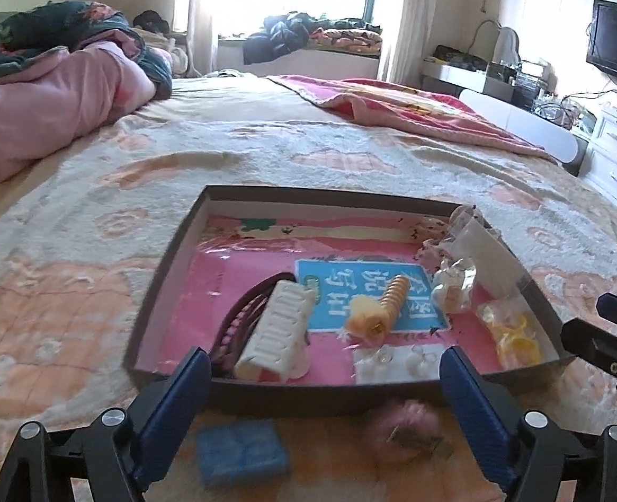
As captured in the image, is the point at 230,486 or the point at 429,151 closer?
the point at 230,486

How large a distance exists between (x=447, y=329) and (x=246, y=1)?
318.1 cm

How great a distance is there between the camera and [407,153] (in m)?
0.60

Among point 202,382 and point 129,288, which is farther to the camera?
point 129,288

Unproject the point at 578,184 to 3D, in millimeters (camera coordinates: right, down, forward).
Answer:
(796, -211, 712)

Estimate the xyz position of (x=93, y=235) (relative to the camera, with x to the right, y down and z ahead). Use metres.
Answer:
(-0.243, -0.020, 0.311)

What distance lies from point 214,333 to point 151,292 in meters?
0.05

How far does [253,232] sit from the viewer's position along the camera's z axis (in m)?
0.33

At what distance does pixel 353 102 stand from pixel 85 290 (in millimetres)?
693

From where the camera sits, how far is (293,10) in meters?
2.46

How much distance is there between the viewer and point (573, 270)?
330 mm

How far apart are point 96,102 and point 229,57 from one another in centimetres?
214.3

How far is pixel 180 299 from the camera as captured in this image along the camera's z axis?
239mm

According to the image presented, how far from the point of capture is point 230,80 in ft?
4.45

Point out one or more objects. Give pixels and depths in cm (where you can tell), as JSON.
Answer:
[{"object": "pink blanket", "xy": [418, 109]}, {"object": "shallow dark-rimmed box", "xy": [163, 289], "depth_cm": 21.6}, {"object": "dark hairband", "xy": [243, 322], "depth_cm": 18.7}, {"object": "clear bag", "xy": [515, 336]}, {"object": "blue case", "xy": [241, 452], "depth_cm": 12.9}, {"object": "pink quilt", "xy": [16, 109]}]

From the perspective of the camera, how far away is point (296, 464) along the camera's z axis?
5.74 inches

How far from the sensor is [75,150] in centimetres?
52.2

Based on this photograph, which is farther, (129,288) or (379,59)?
(379,59)
